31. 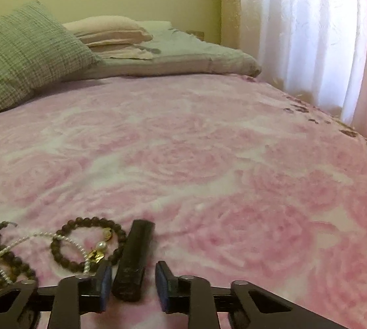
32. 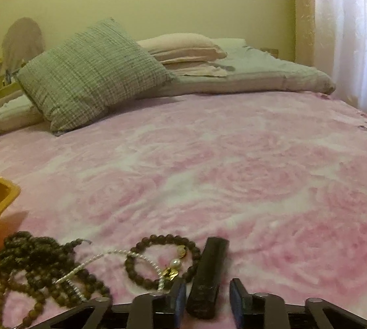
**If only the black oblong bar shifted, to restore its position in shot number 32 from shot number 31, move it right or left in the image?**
right

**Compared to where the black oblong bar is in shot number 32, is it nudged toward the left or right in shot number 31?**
left

